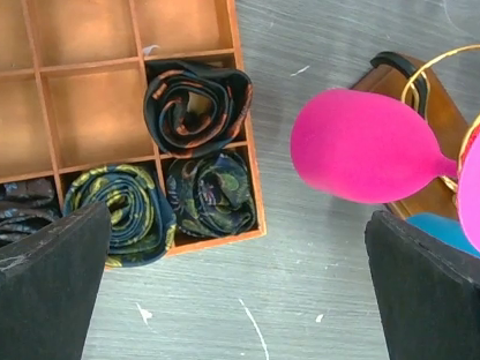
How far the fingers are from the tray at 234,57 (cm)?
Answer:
27.9 cm.
